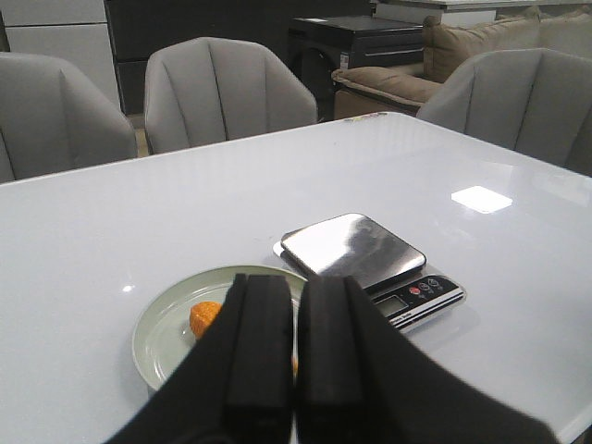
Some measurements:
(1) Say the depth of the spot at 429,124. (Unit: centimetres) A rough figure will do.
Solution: 111cm
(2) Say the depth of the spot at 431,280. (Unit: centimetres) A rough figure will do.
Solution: 52cm
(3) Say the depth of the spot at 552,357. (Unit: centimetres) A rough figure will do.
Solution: 45cm
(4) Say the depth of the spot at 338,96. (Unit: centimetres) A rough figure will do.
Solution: 207cm
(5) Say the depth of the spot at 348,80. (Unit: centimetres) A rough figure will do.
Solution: 199cm
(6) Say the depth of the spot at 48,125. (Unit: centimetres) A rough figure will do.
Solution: 104cm
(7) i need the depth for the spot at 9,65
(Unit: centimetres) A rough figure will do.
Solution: 101cm
